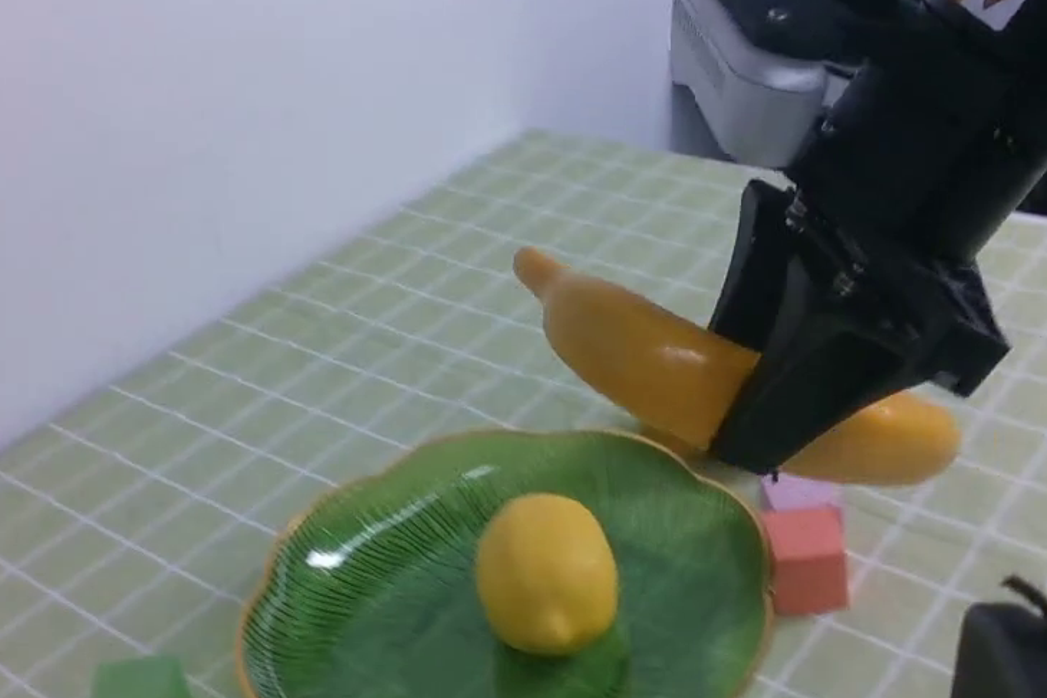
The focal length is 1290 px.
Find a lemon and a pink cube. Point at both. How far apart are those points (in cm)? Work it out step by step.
Lemon: at (543, 547), depth ~ 56.5 cm
Pink cube: at (804, 530), depth ~ 58.2 cm
Offset across the image ~ 11.7 cm
Depth offset = 58.2 - 56.5 = 1.7 cm
Straight-line distance = sqrt(offset across the image**2 + depth offset**2) = sqrt(11.7**2 + 1.7**2) = 11.8 cm
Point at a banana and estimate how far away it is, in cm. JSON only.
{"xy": [658, 365], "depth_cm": 40.6}
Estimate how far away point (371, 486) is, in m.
0.646
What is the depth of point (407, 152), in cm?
93.4
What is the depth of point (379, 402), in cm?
76.4
